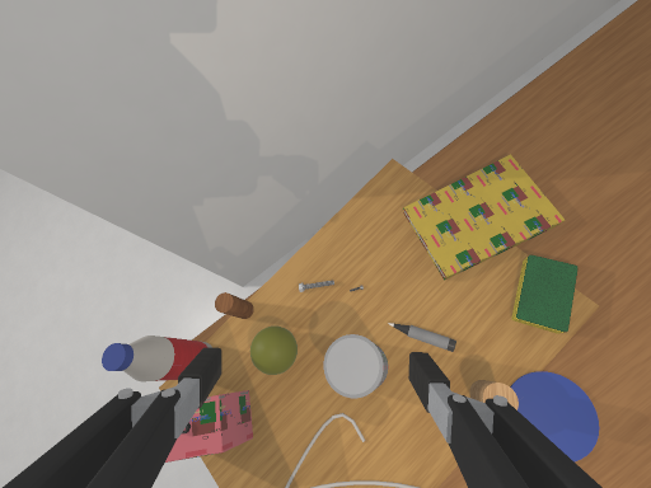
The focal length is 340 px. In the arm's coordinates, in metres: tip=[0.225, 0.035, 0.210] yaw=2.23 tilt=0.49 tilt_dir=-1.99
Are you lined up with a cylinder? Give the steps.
Cylinder: pixel (491, 390)
Going straight down, the gripper lands at: (364, 365)
Gap right in the picture ≈ 0.133 m
Gap up in the picture ≈ -0.023 m
Picture right, in the arm's axes = (cos(yaw), sin(yaw)) = (cos(2.23), sin(2.23)) = (-0.612, 0.790)
Picture up, in the arm's axes = (-sin(yaw), cos(yaw)) = (-0.790, -0.612)
Move = gap right * picture right + gap up * picture up = 0.133 * (-0.612, 0.790) + (-0.023) * (-0.790, -0.612) = (-0.063, 0.119) m
Goal = tip + move = (0.225, 0.035) + (-0.063, 0.119) = (0.162, 0.154) m
Length of the move = sqrt((-0.063)^2 + 0.119^2) = 0.135 m
Lined up (within 0.02 m)? 0.135 >= 0.02, so no
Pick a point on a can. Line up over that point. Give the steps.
Can: pixel (355, 366)
Going straight down, the gripper lands at: (364, 365)
Gap right in the picture ≈ -0.009 m
Gap up in the picture ≈ -0.002 m
Picture right, in the arm's axes = (cos(yaw), sin(yaw)) = (cos(2.23), sin(2.23)) = (-0.612, 0.790)
Picture up, in the arm's axes = (-sin(yaw), cos(yaw)) = (-0.790, -0.612)
Move = gap right * picture right + gap up * picture up = -0.009 * (-0.612, 0.790) + (-0.002) * (-0.790, -0.612) = (0.007, -0.006) m
Goal = tip + move = (0.225, 0.035) + (0.007, -0.006) = (0.232, 0.029) m
Length of the move = sqrt(0.007^2 + (-0.006)^2) = 0.009 m
Lined up before moving (within 0.02 m)? 0.009 < 0.02, so yes
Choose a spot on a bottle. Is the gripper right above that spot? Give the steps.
Bottle: pixel (151, 357)
Going straight down, the gripper lands at: (364, 365)
Gap right in the picture ≈ -0.253 m
Gap up in the picture ≈ 0.004 m
Picture right, in the arm's axes = (cos(yaw), sin(yaw)) = (cos(2.23), sin(2.23)) = (-0.612, 0.790)
Picture up, in the arm's axes = (-sin(yaw), cos(yaw)) = (-0.790, -0.612)
Move = gap right * picture right + gap up * picture up = -0.253 * (-0.612, 0.790) + 0.004 * (-0.790, -0.612) = (0.152, -0.202) m
Goal = tip + move = (0.225, 0.035) + (0.152, -0.202) = (0.377, -0.167) m
Length of the move = sqrt(0.152^2 + (-0.202)^2) = 0.253 m
Lined up (within 0.02 m)? 0.253 >= 0.02, so no
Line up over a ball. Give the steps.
Ball: pixel (274, 350)
Going straight down, the gripper lands at: (364, 365)
Gap right in the picture ≈ -0.125 m
Gap up in the picture ≈ 0.016 m
Picture right, in the arm's axes = (cos(yaw), sin(yaw)) = (cos(2.23), sin(2.23)) = (-0.612, 0.790)
Picture up, in the arm's axes = (-sin(yaw), cos(yaw)) = (-0.790, -0.612)
Move = gap right * picture right + gap up * picture up = -0.125 * (-0.612, 0.790) + 0.016 * (-0.790, -0.612) = (0.064, -0.109) m
Goal = tip + move = (0.225, 0.035) + (0.064, -0.109) = (0.289, -0.074) m
Length of the move = sqrt(0.064^2 + (-0.109)^2) = 0.126 m
Lined up before moving (within 0.02 m)? 0.126 >= 0.02, so no
